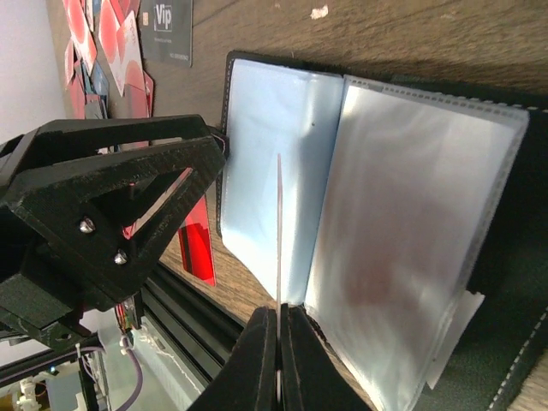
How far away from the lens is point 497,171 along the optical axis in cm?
7.4

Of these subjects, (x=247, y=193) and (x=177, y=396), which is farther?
(x=177, y=396)

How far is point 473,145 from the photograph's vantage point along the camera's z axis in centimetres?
7.8

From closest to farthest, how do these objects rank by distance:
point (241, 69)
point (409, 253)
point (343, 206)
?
point (409, 253)
point (343, 206)
point (241, 69)

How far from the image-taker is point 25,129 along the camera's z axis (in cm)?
62.3

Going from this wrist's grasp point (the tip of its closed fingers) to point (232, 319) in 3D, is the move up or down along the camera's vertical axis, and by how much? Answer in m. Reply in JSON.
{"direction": "down", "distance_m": 0.045}

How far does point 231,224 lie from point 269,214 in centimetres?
3.6

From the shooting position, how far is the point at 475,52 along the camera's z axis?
0.085 metres

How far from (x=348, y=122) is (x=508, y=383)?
8.8 centimetres

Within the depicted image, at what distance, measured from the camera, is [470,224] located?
79 mm

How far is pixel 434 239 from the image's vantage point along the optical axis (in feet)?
0.289

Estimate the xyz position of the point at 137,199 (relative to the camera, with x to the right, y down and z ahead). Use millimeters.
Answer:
(-75, -4, 186)

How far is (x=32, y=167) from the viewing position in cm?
14.2

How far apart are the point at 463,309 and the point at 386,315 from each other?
0.022 m

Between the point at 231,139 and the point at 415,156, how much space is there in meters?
0.092

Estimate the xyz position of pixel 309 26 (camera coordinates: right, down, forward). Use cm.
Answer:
(1.4, -6.8, 12.6)

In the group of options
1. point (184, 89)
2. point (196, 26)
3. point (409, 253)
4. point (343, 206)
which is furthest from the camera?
point (184, 89)

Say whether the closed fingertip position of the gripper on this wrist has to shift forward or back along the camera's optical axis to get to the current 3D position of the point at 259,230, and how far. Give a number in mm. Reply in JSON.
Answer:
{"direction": "forward", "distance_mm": 56}

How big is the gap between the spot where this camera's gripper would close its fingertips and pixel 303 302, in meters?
0.055

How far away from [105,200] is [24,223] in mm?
60

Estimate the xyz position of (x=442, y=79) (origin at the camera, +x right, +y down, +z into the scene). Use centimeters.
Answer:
(4.7, -3.5, 9.2)

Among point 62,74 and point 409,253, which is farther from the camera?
point 62,74

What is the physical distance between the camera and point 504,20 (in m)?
0.079

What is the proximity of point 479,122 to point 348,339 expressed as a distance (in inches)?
3.32

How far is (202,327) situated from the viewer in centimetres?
26.1

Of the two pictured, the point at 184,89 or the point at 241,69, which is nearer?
the point at 241,69

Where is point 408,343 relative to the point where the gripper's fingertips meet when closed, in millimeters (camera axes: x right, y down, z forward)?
(38, 6, 2)
